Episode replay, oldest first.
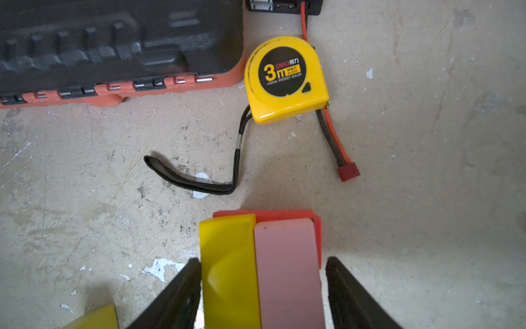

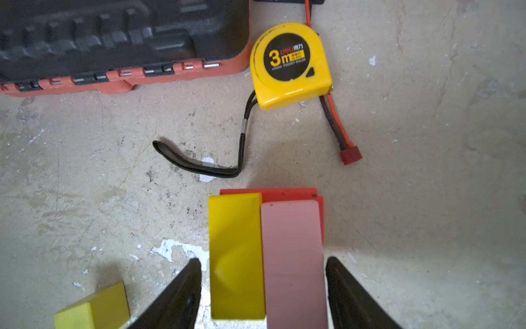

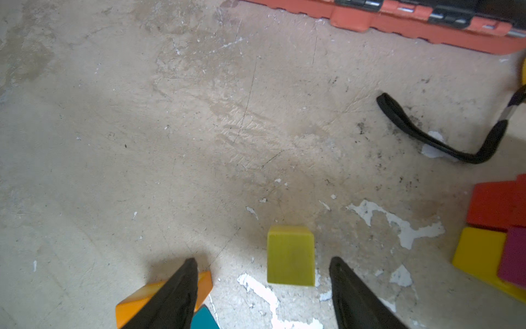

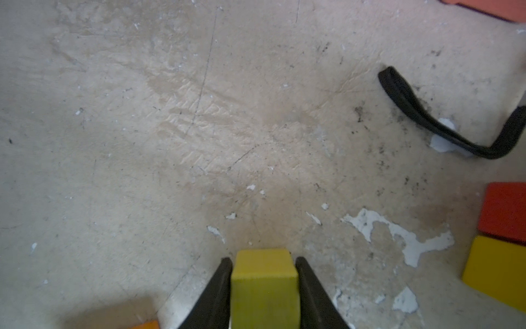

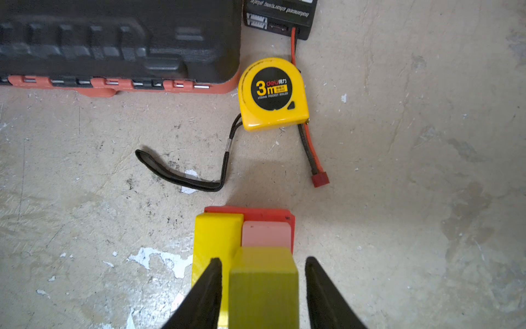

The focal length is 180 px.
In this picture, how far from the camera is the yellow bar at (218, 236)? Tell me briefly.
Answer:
Roughly 0.111m.
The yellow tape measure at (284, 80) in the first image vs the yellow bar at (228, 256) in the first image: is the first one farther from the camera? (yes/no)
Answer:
Yes.
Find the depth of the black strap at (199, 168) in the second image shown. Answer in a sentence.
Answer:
I'd say 0.161m.
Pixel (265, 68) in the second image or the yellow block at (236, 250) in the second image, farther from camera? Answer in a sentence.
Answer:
My answer is pixel (265, 68) in the second image.
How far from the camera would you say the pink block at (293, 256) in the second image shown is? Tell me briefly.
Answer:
Roughly 0.089m.
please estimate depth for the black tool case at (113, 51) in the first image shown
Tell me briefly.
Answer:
Maybe 0.119m.
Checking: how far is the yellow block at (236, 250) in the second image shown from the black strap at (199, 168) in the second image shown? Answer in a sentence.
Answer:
I get 0.087m.
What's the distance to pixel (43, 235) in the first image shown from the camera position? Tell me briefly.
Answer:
0.171m or so.
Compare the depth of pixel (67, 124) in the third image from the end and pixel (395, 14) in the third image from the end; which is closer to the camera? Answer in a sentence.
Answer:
Pixel (395, 14) in the third image from the end is closer to the camera.
